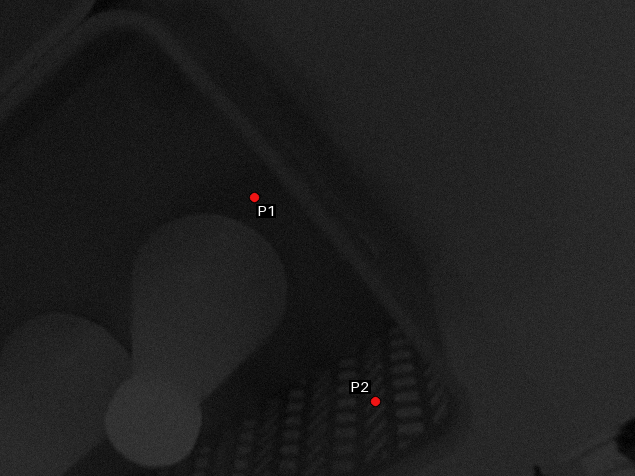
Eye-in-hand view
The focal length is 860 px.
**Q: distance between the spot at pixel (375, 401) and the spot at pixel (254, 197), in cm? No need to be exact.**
12

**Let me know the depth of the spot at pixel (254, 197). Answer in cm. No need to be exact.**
44

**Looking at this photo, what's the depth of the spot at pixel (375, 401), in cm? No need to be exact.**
41

